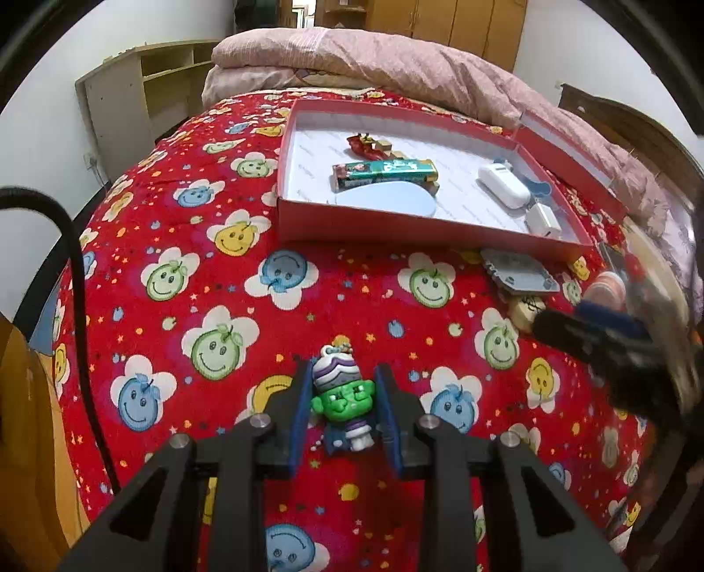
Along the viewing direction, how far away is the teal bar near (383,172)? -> 18.0 cm
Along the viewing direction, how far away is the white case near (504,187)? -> 20.1 cm
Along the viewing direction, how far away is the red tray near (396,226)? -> 14.8 cm
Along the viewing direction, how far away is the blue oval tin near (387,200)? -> 16.8 cm
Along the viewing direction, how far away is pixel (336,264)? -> 15.7 cm
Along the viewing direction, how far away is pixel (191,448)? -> 6.2 cm
